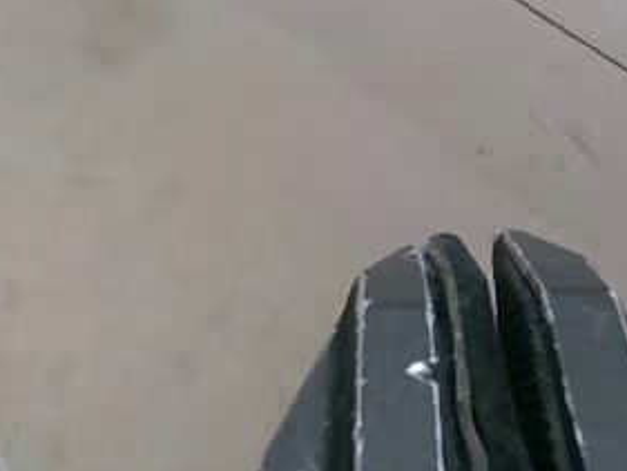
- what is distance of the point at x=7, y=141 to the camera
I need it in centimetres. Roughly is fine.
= 18
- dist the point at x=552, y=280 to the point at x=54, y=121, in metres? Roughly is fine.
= 0.13
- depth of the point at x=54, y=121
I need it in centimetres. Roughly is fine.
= 18
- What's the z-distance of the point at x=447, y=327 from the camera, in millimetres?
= 75
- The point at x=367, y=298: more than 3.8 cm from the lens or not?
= Yes.
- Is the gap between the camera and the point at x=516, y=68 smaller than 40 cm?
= Yes.
